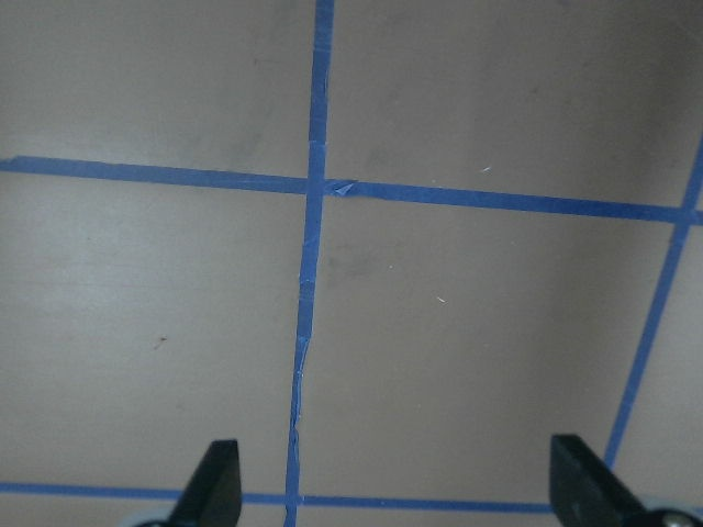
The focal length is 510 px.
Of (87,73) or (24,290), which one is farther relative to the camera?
(24,290)

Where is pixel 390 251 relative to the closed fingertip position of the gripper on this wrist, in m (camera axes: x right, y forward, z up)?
(0.012, 0.164, 0.066)

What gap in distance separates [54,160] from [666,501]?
1.653 feet

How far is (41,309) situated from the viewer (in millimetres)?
324

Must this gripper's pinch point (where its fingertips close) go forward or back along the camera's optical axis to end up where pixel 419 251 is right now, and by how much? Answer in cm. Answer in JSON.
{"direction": "forward", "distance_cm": 16.5}

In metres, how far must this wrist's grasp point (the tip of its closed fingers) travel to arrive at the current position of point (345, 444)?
0.223

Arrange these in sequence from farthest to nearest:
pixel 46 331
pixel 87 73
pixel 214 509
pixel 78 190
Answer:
pixel 46 331
pixel 78 190
pixel 87 73
pixel 214 509

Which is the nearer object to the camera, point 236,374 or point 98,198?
point 98,198

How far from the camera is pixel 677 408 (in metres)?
0.376

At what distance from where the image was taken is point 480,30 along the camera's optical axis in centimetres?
28.4

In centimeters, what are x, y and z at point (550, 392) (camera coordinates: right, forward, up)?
(14.2, 36.5, -9.1)

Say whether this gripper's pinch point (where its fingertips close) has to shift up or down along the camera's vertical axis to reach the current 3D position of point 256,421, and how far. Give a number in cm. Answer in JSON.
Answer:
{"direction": "down", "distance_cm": 5.2}

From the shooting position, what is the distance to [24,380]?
34.0cm

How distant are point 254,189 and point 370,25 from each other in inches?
4.47

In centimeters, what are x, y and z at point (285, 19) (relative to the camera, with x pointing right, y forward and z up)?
(-3.7, 27.7, 13.4)

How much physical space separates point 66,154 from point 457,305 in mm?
256

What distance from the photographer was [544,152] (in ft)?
1.012

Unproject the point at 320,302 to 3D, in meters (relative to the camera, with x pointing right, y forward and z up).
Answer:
(-0.021, 0.333, -0.024)

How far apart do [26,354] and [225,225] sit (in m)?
0.161

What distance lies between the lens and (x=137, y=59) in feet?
0.919

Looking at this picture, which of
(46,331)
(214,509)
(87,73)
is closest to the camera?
(214,509)

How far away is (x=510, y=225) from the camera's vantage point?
0.323 metres

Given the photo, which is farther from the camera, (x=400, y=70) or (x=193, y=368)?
(x=193, y=368)

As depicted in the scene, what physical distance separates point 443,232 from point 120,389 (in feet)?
0.790

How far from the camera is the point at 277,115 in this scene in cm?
29.4

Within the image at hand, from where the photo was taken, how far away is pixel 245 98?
11.40 inches

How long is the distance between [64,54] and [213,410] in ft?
0.781
